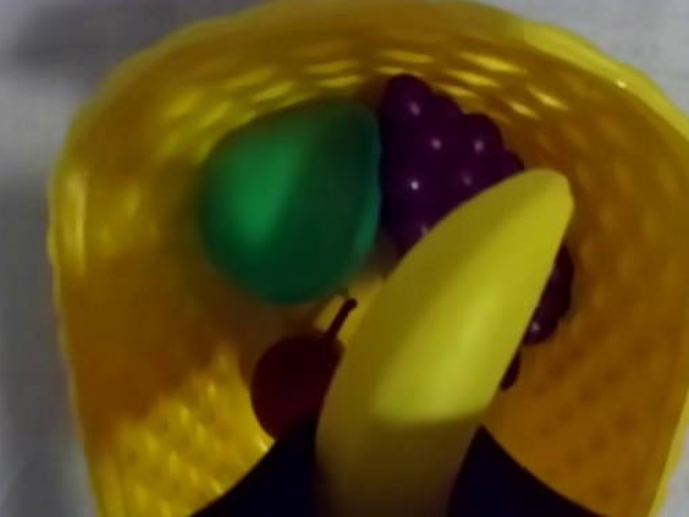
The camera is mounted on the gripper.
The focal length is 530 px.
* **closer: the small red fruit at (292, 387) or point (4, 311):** small red fruit at (292, 387)
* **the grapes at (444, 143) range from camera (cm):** 18.6
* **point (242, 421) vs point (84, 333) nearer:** point (84, 333)
